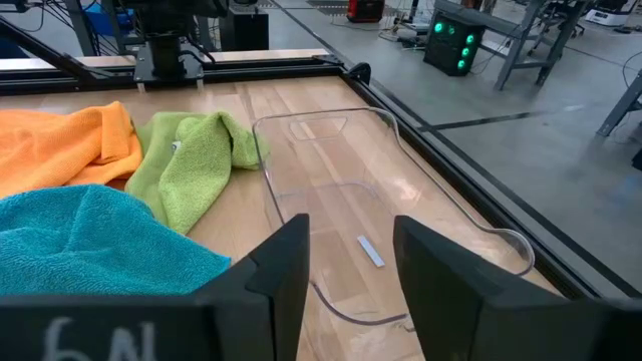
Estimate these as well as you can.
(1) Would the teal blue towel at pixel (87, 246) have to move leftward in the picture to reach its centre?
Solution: No.
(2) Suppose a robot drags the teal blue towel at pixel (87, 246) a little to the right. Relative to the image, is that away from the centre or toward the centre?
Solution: Toward the centre.
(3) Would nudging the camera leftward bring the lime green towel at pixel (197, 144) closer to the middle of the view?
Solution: Yes.
